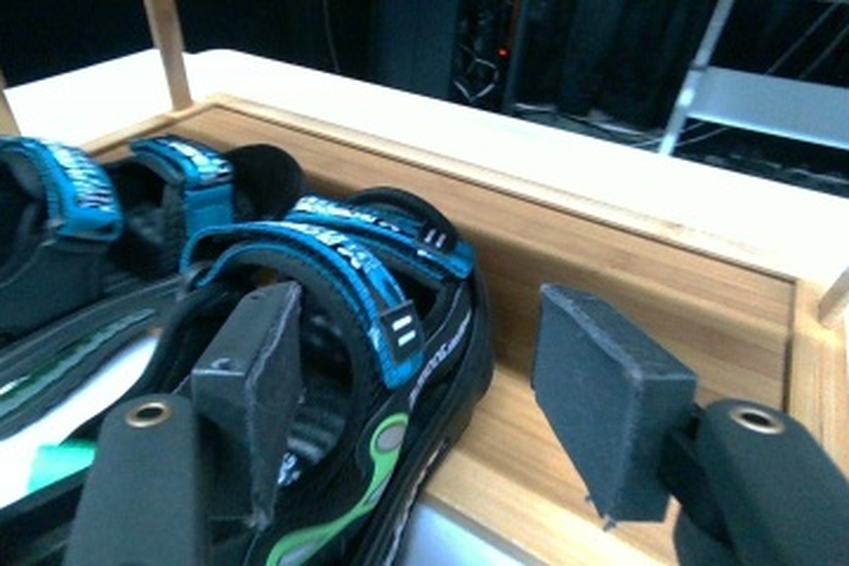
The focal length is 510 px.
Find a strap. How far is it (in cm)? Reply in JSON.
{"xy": [60, 178], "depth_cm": 17.5}
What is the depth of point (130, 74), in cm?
52.3
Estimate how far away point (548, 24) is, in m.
1.93
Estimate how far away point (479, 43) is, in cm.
170.6
